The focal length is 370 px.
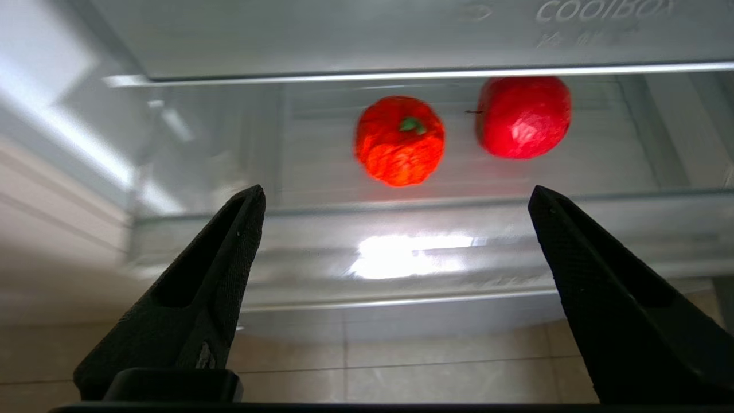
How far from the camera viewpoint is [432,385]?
1.070 meters

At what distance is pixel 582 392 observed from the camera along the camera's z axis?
1.068 metres

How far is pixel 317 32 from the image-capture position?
152 mm

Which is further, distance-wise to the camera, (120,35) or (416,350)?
(416,350)

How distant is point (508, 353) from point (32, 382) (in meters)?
1.368

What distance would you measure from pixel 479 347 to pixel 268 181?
0.985 metres

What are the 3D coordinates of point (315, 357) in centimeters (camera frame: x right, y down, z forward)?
(-15.2, 44.5, 109.3)

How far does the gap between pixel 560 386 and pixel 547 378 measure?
0.138 feet

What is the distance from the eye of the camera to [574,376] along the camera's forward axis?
1084mm

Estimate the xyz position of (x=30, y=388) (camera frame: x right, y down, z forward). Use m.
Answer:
(-0.942, 0.510, 1.035)

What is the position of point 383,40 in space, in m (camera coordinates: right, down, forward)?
(0.007, -0.070, 0.157)

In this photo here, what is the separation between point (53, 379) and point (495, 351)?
127.7 cm

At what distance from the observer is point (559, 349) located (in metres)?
1.112

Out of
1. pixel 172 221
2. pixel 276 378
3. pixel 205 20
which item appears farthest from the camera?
pixel 276 378

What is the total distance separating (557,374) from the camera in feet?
3.562

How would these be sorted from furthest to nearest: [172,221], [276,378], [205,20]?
[276,378] → [172,221] → [205,20]

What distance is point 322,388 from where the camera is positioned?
1.063m

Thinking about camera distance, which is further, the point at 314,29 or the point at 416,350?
the point at 416,350

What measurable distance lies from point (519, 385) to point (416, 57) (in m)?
1.162

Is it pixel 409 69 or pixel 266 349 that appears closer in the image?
pixel 409 69

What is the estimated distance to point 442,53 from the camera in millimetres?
163

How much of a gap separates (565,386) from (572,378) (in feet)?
0.106

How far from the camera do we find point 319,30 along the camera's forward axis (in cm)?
15.1
